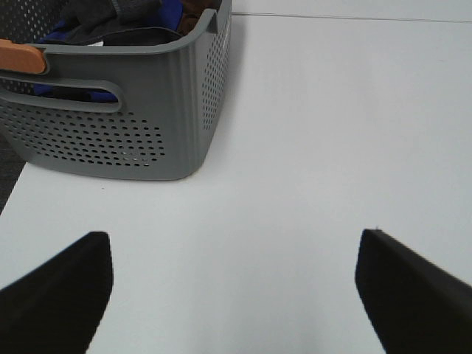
Distance of the towel @ <110, 19> from the gripper fingertips, in cm? Reply in plain English.
It's 44.8 cm.

How far is the grey perforated basket @ <147, 110> displaced sideways from the gripper fingers, in cm? Reply in plain English.
Something like 7.8 cm left.

How far sideways must you move the gripper to be aligned with the orange handle @ <22, 57>, in cm? Reply in plain English.
Estimate: 16.4 cm left.

